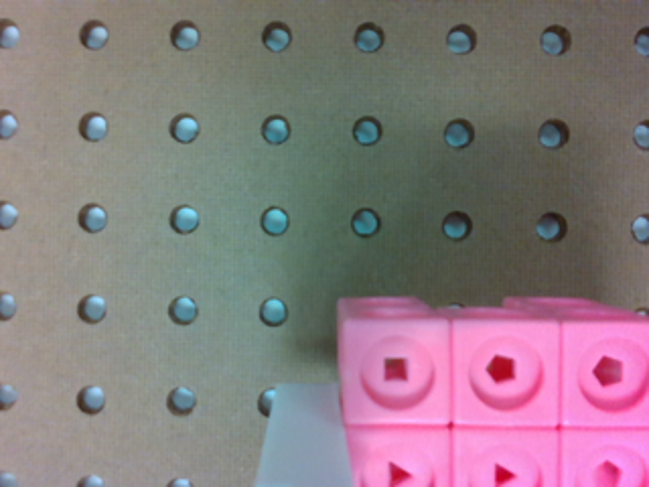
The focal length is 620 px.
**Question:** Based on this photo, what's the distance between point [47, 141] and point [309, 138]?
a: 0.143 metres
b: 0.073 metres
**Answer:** b: 0.073 metres

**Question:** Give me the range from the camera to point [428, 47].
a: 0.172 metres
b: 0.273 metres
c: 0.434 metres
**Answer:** a: 0.172 metres

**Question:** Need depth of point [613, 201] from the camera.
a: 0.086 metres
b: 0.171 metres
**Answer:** b: 0.171 metres

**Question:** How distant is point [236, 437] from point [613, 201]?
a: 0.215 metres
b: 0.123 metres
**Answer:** b: 0.123 metres

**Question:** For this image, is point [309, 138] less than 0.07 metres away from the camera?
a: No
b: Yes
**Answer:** a: No

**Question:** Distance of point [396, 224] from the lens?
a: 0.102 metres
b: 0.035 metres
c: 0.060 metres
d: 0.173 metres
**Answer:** d: 0.173 metres

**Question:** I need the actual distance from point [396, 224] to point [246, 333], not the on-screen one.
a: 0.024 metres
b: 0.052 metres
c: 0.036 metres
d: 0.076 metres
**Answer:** b: 0.052 metres

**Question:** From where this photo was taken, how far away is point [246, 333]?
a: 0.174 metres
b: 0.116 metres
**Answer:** a: 0.174 metres

